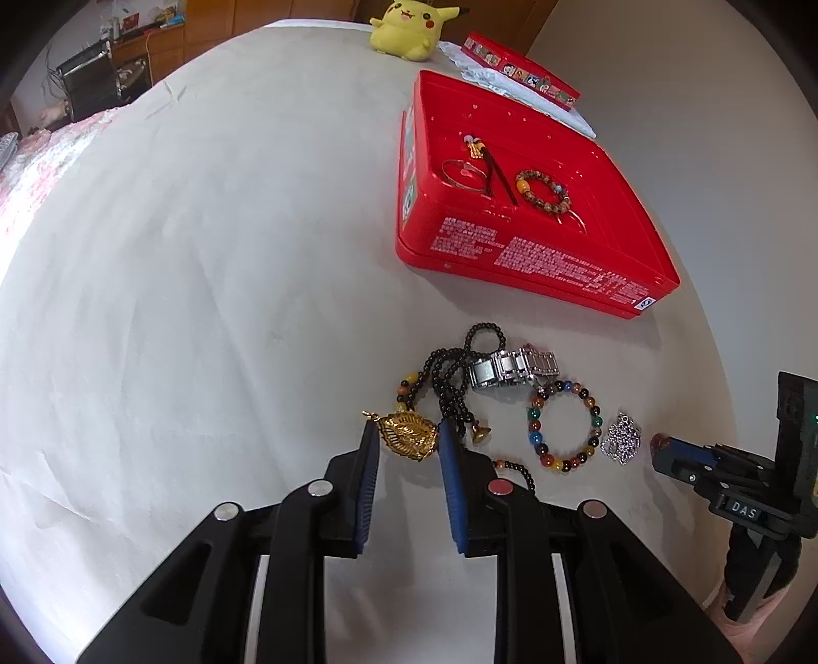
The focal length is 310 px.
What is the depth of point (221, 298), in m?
0.151
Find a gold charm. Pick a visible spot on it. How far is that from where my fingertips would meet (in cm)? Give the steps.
Where the fingertips would meet: at (408, 429), depth ≈ 13.1 cm
Gold charm: at (407, 434), depth ≈ 12.7 cm
Ahead = object depth − fingertip depth = 12.7 − 13.1 = -0.4 cm
Right of the fingertips ≈ 0.0 cm
Down from the fingertips ≈ 0.1 cm
Straight-line distance = √(ahead² + right² + down²) = √((-0.4)² + 0.0² + 0.1²) = 0.4 cm
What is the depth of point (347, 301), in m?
0.173
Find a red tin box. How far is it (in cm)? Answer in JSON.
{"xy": [600, 257], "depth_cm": 17.8}
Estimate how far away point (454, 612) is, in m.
0.118
